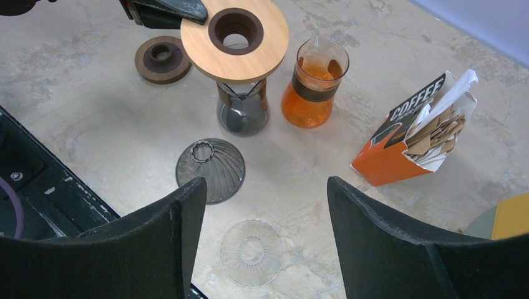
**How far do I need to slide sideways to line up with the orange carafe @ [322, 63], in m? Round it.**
right: 0.08 metres

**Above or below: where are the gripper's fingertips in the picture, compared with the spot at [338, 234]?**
above

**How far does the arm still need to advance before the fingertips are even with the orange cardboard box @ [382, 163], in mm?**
141 millimetres

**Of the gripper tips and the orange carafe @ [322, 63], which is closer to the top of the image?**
the orange carafe @ [322, 63]

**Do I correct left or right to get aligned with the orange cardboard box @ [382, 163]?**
right

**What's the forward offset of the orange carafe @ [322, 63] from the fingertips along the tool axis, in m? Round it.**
0.28 metres

